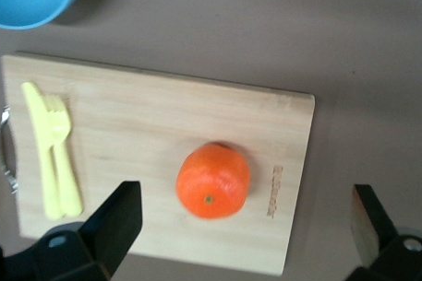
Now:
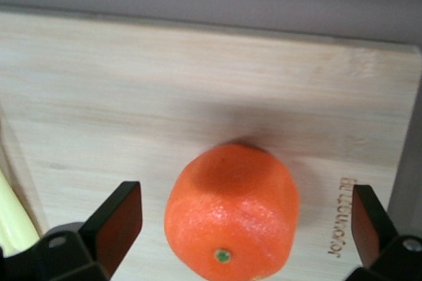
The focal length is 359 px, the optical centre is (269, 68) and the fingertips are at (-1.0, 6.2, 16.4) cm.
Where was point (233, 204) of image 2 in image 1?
[215, 172]
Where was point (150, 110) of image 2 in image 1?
[168, 124]
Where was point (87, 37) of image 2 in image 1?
[137, 82]
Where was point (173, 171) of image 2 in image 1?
[177, 161]
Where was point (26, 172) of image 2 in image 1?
[82, 162]
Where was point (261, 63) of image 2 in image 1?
[232, 100]
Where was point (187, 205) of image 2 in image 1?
[191, 174]
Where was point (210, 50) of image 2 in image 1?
[205, 92]
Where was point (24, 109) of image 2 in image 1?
[90, 121]
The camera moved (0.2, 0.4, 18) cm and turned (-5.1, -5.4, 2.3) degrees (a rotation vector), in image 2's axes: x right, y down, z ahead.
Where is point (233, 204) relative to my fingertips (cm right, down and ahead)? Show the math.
In image 1: (215, 172)
Lens distortion: small
With the camera's turn undone = (215, 172) rotated by (5.1, 5.4, -2.3) degrees = (253, 139)
Shift in y = 139 - 204 = -65 px
Pixels from centre = 139 - 68 = 71 px
Depth = (focal length × move down - pixels from centre × move ahead) / shift = (359 × 0.4 - 71 × 18) / (-65) = (143.6 - 1278) / (-65) = -1134.4 / (-65) = 17.5 cm
Right of the camera = (x - centre x) × depth / focal length = (233 - 269) × 17.5 / 359 = -1.8 cm
Down from the camera = (y - centre y) × depth / focal length = (204 - 68) × 17.5 / 359 = 6.6 cm
From the fingertips = (right, down, depth) - fingertips = (-1.8, 6.6, 17.5) - (-1.0, 6.2, 16.4) = (-0.8, 0.4, 1.1) cm
Between the fingers? maybe
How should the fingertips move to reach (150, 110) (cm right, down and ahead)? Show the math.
In image 1: (168, 124)
Lens distortion: small
With the camera's turn undone = (168, 124) rotated by (5.1, 5.4, -2.3) degrees = (206, 94)
Shift in x = 206 - 150 = 56 px
Pixels from centre = 206 - 269 = -63 px
Depth = (focal length × move right - pixels from centre × move ahead) / shift = (359 × 0.2 - (-63) × 18) / 56 = (71.8 - (-1134)) / 56 = 1205.8 / 56 = 21.5 cm
Right of the camera = (x - centre x) × depth / focal length = (150 - 269) × 21.5 / 359 = -7.1 cm
Down from the camera = (y - centre y) × depth / focal length = (110 - 68) × 21.5 / 359 = 2.5 cm
From the fingertips = (right, down, depth) - fingertips = (-7.1, 2.5, 21.5) - (-1.0, 6.2, 16.4) = (-6.1, -3.7, 5.1) cm
Between the fingers? no
